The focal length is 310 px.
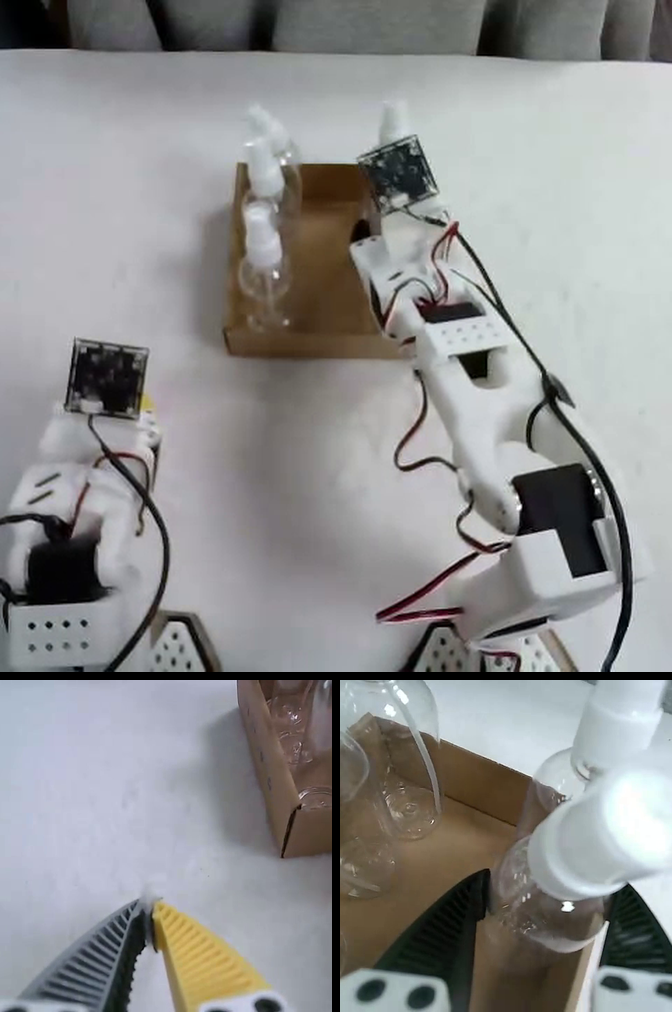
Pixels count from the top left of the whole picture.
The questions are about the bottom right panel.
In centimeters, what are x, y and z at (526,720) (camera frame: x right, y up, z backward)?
(1.9, 11.8, -29.4)

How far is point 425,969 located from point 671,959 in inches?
2.63

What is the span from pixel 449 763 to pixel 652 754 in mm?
208

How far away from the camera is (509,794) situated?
7.92 inches

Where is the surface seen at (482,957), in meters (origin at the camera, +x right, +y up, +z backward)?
(-0.014, -0.065, -0.183)

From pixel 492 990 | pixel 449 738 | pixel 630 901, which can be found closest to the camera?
pixel 630 901

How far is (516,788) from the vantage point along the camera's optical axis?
193 millimetres

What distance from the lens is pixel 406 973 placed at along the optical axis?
82mm

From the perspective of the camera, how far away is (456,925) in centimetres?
10.6

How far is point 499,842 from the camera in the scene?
22.1 cm

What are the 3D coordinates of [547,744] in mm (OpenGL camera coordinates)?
(38, 93, -284)

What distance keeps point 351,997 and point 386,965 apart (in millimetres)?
13

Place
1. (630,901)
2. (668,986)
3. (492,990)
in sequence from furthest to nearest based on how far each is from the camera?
1. (492,990)
2. (630,901)
3. (668,986)

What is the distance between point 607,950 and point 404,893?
141 mm

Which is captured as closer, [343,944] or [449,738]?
[343,944]

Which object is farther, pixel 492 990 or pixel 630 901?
pixel 492 990

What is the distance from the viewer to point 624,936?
0.09 metres

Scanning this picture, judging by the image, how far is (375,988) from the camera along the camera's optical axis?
74 mm

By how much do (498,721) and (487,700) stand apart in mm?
29

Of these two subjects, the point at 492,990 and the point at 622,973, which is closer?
the point at 622,973

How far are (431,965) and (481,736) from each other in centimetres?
22.5

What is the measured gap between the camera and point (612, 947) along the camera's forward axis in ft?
0.29

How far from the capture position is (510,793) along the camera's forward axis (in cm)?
19.9
